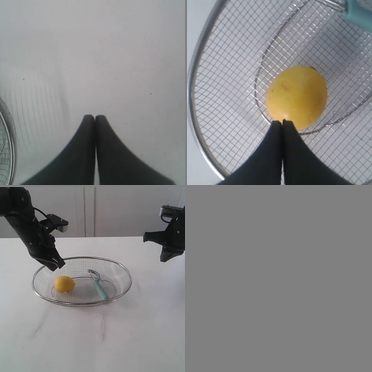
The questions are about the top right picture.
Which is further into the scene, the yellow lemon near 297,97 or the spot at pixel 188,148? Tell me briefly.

The spot at pixel 188,148 is more distant.

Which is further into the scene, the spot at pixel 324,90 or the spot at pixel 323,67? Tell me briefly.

The spot at pixel 323,67 is more distant.

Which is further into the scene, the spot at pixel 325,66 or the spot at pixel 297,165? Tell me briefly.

The spot at pixel 325,66 is more distant.

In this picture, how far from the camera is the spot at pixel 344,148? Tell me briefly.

Its depth is about 23.3 cm.

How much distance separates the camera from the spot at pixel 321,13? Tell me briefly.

Around 21.2 cm.

